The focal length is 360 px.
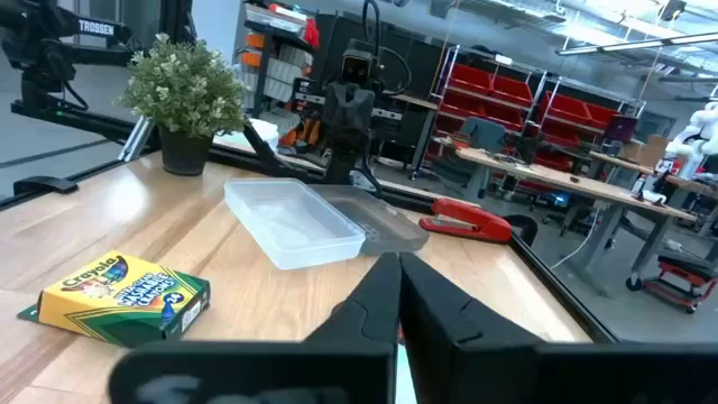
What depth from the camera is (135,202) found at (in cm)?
49.1

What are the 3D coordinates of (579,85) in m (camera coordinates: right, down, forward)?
(2.699, -1.458, 4.432)

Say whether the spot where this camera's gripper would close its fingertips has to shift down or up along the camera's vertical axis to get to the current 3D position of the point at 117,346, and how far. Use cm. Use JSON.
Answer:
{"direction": "down", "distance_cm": 9.0}

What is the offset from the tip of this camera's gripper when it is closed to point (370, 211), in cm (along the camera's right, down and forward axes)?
(0.8, -0.5, 56.1)

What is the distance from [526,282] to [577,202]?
163.32 inches

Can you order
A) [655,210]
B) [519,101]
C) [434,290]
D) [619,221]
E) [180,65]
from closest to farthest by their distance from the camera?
[434,290]
[180,65]
[655,210]
[619,221]
[519,101]

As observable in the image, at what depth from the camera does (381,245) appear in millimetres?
530

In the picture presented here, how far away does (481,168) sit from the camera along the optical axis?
9.814 feet

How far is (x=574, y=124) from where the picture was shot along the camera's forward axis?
4.229m

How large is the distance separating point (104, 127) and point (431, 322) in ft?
2.748

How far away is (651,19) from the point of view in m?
4.149

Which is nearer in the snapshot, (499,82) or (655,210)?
(655,210)

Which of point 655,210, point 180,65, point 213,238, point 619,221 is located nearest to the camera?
point 213,238

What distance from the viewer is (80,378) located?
0.244 meters

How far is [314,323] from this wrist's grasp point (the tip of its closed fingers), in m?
0.274

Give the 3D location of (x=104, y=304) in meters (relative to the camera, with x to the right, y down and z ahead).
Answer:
(-0.194, 0.076, 0.273)

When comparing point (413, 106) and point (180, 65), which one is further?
point (413, 106)

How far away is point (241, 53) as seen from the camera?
99.80 inches

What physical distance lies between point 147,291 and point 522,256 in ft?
1.987

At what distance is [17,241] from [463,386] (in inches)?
18.27

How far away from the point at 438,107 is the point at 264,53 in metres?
2.433

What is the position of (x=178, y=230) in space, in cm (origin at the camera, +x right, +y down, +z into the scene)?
(-22.8, 3.3, 45.3)

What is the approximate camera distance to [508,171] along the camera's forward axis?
2.458 metres

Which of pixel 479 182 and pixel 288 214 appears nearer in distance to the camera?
pixel 288 214

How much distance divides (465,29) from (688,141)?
2.873 meters

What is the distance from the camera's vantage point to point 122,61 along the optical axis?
83.5cm

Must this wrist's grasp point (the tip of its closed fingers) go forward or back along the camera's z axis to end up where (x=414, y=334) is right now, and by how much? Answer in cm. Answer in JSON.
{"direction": "back", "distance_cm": 2.5}
